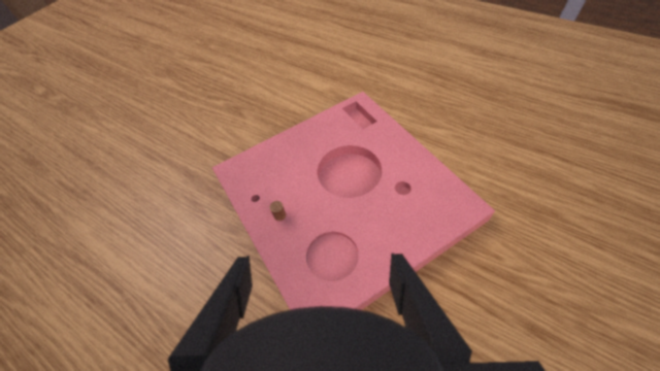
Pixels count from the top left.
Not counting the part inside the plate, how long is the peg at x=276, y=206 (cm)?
1.3
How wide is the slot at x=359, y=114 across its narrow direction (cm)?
1.5
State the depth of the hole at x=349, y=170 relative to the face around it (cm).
1.1
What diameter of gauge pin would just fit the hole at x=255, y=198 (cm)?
0.7
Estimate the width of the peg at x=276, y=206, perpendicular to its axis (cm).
0.9
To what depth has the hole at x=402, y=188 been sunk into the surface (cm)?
0.6
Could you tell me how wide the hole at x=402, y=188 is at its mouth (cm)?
1.2
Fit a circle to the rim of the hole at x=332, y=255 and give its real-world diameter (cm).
3.4
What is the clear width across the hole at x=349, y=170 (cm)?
4.9
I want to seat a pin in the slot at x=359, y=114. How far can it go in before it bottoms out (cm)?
0.9
